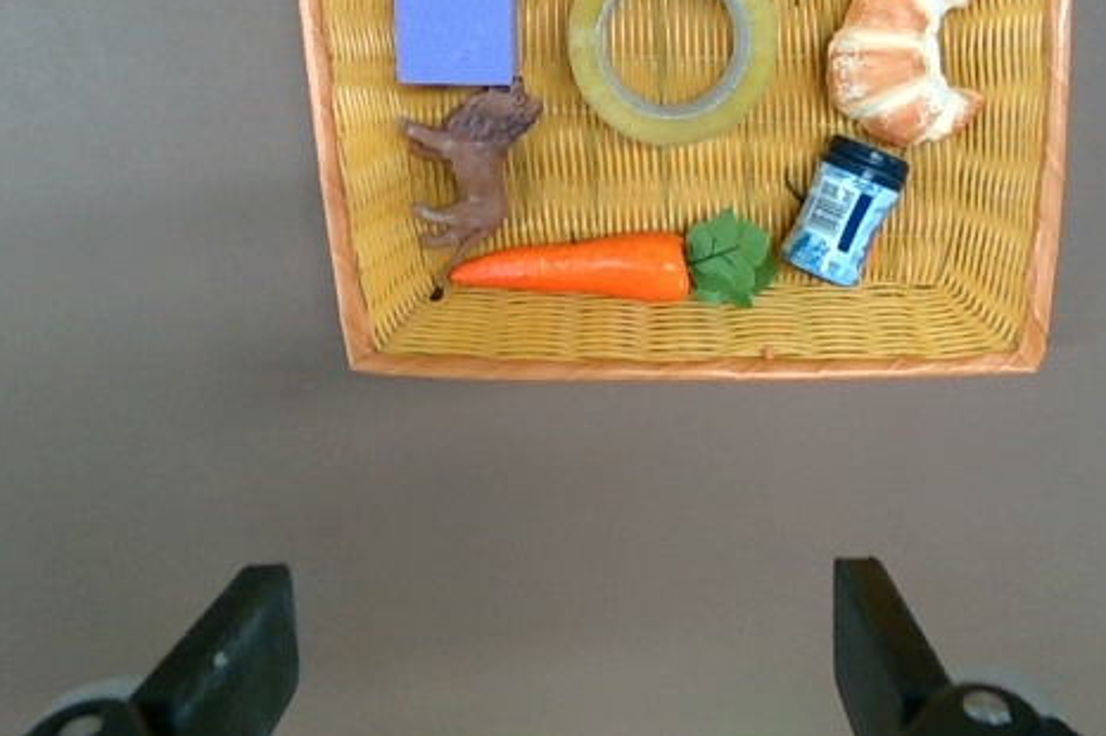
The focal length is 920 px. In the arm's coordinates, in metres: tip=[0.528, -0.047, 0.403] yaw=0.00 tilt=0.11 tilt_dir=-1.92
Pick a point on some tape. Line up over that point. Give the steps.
Tape: at (665, 124)
Spot straight below the gripper: (627, 195)
Gap right in the picture ~ 0.022 m
Gap up in the picture ~ 0.046 m
Picture right, in the arm's axes = (cos(yaw), sin(yaw)) = (cos(0.00), sin(0.00)) = (1.000, 0.000)
Picture up, in the arm's axes = (-sin(yaw), cos(yaw)) = (0.000, 1.000)
Move = gap right * picture right + gap up * picture up = 0.022 * (1.000, 0.000) + 0.046 * (0.000, 1.000) = (0.022, 0.046) m
New position = tip + move = (0.528, -0.047) + (0.022, 0.046) = (0.550, -0.001) m
Length of the move = sqrt(0.022**2 + 0.046**2) = 0.051 m
Lined up before moving (within 0.02 m)? 0.051 >= 0.02, so no
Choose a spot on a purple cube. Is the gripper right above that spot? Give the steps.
Purple cube: at (456, 5)
Spot straight below the gripper: (627, 195)
Gap right in the picture ~ -0.084 m
Gap up in the picture ~ 0.109 m
Picture right, in the arm's axes = (cos(yaw), sin(yaw)) = (cos(0.00), sin(0.00)) = (1.000, 0.000)
Picture up, in the arm's axes = (-sin(yaw), cos(yaw)) = (0.000, 1.000)
Move = gap right * picture right + gap up * picture up = -0.084 * (1.000, 0.000) + 0.109 * (0.000, 1.000) = (-0.084, 0.109) m
New position = tip + move = (0.528, -0.047) + (-0.084, 0.109) = (0.444, 0.062) m
Length of the move = sqrt((-0.084)**2 + 0.109**2) = 0.138 m
Lined up (within 0.02 m)? 0.138 >= 0.02, so no
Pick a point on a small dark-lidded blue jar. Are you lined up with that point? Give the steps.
Small dark-lidded blue jar: at (862, 179)
Spot straight below the gripper: (627, 195)
Gap right in the picture ~ 0.130 m
Gap up in the picture ~ 0.016 m
Picture right, in the arm's axes = (cos(yaw), sin(yaw)) = (cos(0.00), sin(0.00)) = (1.000, 0.000)
Picture up, in the arm's axes = (-sin(yaw), cos(yaw)) = (0.000, 1.000)
Move = gap right * picture right + gap up * picture up = 0.130 * (1.000, 0.000) + 0.016 * (0.000, 1.000) = (0.130, 0.016) m
New position = tip + move = (0.528, -0.047) + (0.130, 0.016) = (0.658, -0.031) m
Length of the move = sqrt(0.130**2 + 0.016**2) = 0.131 m
Lined up (within 0.02 m)? 0.131 >= 0.02, so no
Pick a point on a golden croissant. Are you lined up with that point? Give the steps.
Golden croissant: at (888, 84)
Spot straight below the gripper: (627, 195)
Gap right in the picture ~ 0.141 m
Gap up in the picture ~ 0.067 m
Picture right, in the arm's axes = (cos(yaw), sin(yaw)) = (cos(0.00), sin(0.00)) = (1.000, 0.000)
Picture up, in the arm's axes = (-sin(yaw), cos(yaw)) = (0.000, 1.000)
Move = gap right * picture right + gap up * picture up = 0.141 * (1.000, 0.000) + 0.067 * (0.000, 1.000) = (0.141, 0.067) m
New position = tip + move = (0.528, -0.047) + (0.141, 0.067) = (0.669, 0.020) m
Length of the move = sqrt(0.141**2 + 0.067**2) = 0.156 m
Lined up (within 0.02 m)? 0.156 >= 0.02, so no
